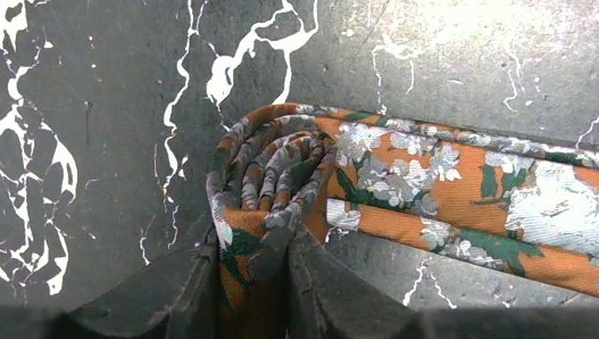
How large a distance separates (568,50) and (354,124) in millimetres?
86

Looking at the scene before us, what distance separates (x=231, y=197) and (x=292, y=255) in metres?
0.03

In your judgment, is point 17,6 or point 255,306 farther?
point 17,6

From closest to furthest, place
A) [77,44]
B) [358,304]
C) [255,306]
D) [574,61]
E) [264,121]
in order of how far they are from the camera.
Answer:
[358,304]
[255,306]
[264,121]
[574,61]
[77,44]

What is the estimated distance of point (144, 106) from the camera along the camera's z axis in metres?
0.22

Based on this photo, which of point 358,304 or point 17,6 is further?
point 17,6

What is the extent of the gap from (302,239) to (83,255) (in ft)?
0.53

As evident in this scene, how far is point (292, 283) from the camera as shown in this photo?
0.10 meters

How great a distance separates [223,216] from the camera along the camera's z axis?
12.0 centimetres

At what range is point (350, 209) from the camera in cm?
20.5

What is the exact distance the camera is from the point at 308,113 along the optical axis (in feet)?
0.62

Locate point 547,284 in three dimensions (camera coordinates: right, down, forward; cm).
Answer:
(10.2, 4.8, 21.1)

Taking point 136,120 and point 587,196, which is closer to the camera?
point 587,196

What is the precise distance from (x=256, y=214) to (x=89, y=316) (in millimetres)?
54

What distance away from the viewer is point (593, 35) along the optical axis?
0.637ft

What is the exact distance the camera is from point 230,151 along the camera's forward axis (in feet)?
0.50

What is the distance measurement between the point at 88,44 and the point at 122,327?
0.18 m

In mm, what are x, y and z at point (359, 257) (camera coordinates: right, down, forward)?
(26, 39, 219)

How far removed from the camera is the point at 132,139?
22.1cm

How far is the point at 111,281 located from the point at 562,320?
0.764 feet

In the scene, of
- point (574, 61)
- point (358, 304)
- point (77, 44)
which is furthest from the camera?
point (77, 44)

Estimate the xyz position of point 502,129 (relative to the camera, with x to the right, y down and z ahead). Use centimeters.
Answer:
(8.1, -1.6, 20.3)

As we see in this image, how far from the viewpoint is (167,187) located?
8.79 inches
